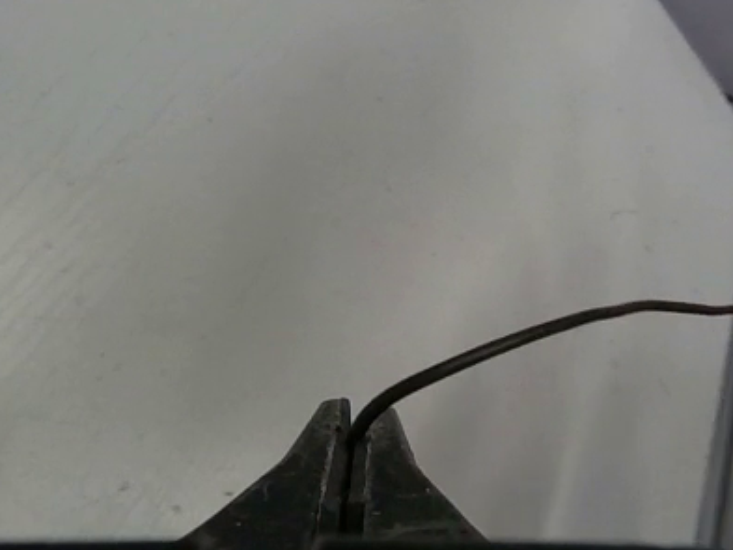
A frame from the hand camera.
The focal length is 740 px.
the spot at column 674, row 269 or the spot at column 23, row 481 farther away	spot at column 674, row 269
the spot at column 653, row 86 z distance from camera (centimetres)	55.6
the spot at column 8, row 427 z-depth (centimetres)	22.6
camera range to the spot at column 467, row 15 (centimetres)	43.6
closer: the spot at column 456, row 0 or the spot at column 112, row 386	spot at column 112, row 386
